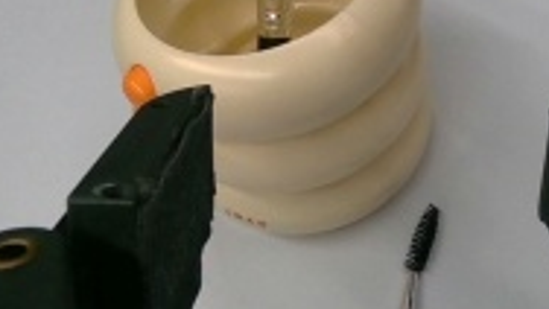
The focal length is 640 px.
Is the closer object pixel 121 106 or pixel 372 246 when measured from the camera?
pixel 372 246

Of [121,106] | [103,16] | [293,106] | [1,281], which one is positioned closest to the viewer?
[1,281]

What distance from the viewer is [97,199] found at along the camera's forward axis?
7.0 cm

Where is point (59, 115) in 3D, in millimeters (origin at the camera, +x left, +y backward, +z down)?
(105, -321, -20)

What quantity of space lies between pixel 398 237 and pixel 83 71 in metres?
0.187

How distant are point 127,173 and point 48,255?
12mm

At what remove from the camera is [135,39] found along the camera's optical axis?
0.191 meters

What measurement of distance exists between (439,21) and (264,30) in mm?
109

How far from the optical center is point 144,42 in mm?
188

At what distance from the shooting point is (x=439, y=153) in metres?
0.257

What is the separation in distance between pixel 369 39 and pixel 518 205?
0.330 ft

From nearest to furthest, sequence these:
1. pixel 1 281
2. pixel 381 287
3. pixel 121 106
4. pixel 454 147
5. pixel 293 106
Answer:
pixel 1 281, pixel 293 106, pixel 381 287, pixel 454 147, pixel 121 106

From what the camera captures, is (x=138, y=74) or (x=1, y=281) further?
(x=138, y=74)

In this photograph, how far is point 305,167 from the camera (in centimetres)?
20.5

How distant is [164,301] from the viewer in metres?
0.079

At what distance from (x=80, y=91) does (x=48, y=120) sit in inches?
0.82

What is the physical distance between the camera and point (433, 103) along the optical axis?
270 mm

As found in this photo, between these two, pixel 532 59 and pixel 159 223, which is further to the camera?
pixel 532 59

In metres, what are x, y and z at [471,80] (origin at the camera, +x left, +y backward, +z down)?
(-0.086, -0.271, -0.033)

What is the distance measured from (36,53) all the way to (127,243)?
308 millimetres

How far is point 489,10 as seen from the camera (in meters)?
0.290

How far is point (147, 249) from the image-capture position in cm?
7.2

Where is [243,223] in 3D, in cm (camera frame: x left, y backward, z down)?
(1.2, -26.2, 2.7)
